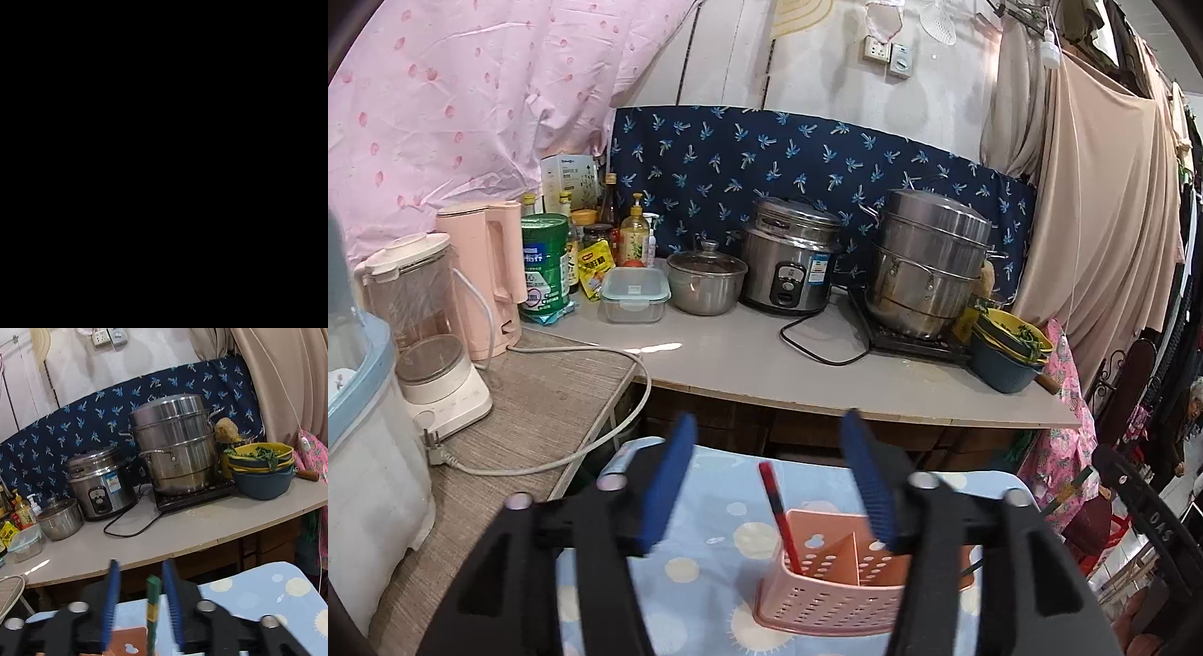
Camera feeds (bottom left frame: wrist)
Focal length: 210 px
Please compare the spot at pixel x=113, y=426 and the spot at pixel x=107, y=494 and say which is nearer to the camera.
Answer:
The spot at pixel x=107, y=494
Depth check: is the spot at pixel x=91, y=392 in front of the spot at pixel x=145, y=418 from the camera's point of view? (yes/no)
Answer:
No
How far from the camera would you say the spot at pixel x=193, y=602 is?
Answer:
79 millimetres
Camera-wise, the spot at pixel x=212, y=592 or the spot at pixel x=20, y=486, which is closer?
Answer:
The spot at pixel x=212, y=592
